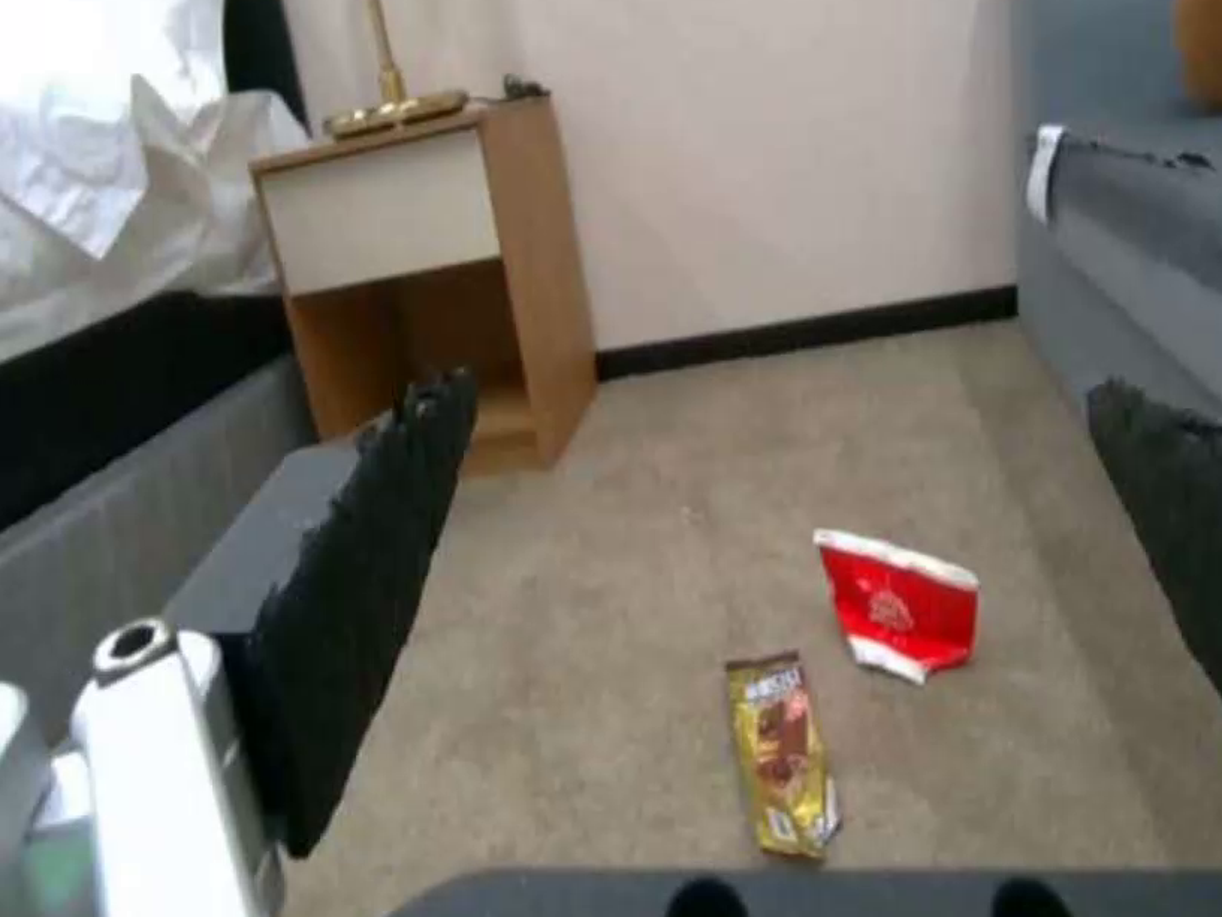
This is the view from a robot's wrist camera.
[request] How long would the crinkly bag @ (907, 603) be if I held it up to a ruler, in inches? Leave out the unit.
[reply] 5.7
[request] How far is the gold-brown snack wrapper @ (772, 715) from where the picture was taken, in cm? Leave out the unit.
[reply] 68.5
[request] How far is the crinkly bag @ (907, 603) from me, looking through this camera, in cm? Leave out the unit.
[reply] 70.3
